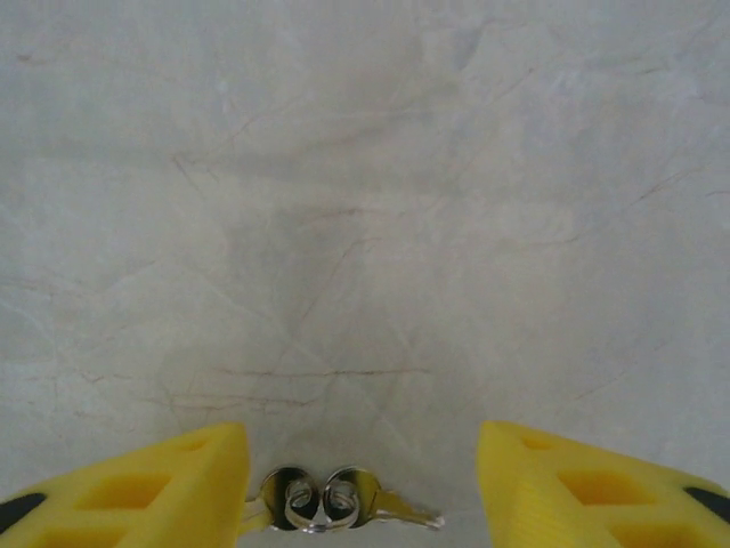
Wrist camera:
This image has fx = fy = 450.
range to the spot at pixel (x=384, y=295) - 10.2 cm
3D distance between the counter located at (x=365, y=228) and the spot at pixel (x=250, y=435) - 5.3 cm
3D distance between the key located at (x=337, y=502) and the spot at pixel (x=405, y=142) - 8.3 cm
